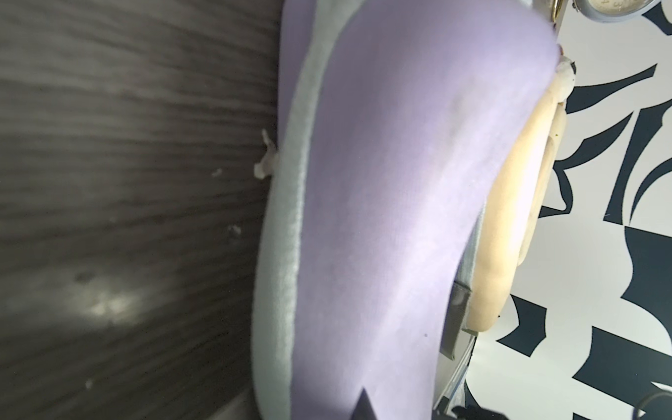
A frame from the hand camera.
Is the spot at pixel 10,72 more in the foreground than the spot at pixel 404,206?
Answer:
Yes.
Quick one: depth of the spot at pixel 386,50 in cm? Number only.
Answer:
5.8
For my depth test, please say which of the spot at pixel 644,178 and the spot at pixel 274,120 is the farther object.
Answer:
spot at pixel 644,178
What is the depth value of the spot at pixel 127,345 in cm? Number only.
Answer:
5.7
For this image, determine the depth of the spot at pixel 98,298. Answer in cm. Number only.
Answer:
5.0
